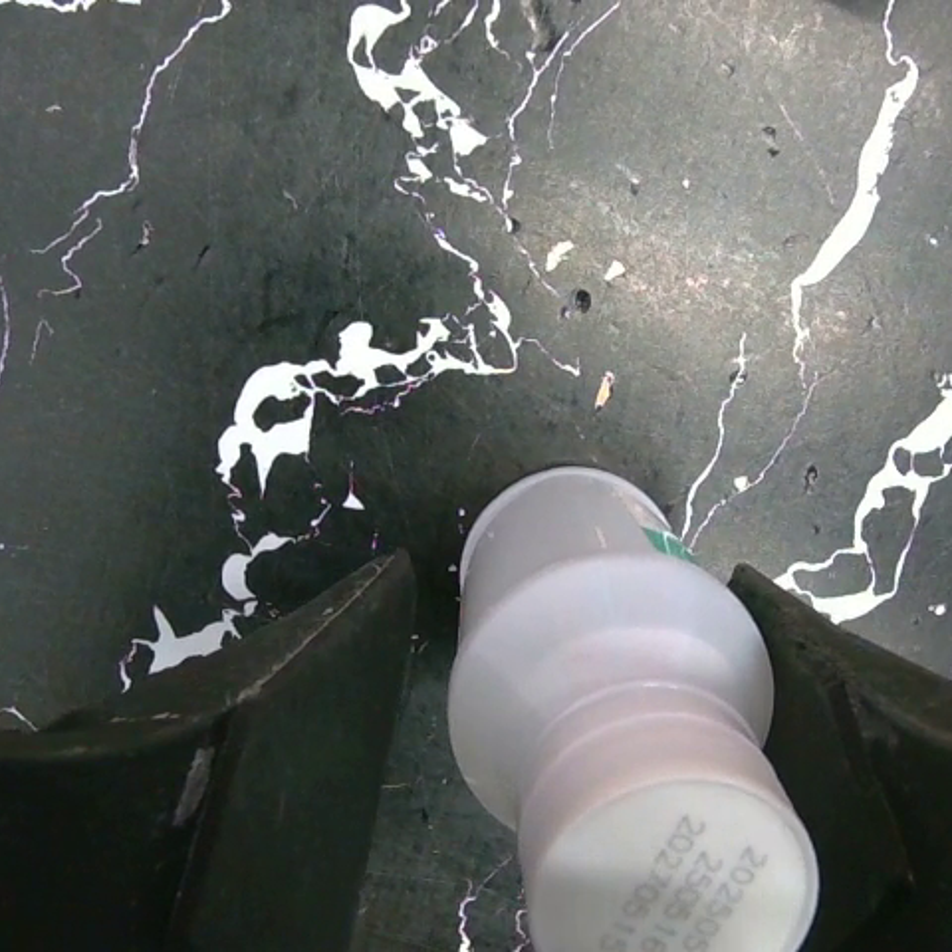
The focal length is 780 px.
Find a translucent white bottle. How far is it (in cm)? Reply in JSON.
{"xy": [611, 679], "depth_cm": 8.9}
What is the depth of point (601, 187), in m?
0.153
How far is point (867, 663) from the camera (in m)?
0.095
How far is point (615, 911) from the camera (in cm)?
7.3
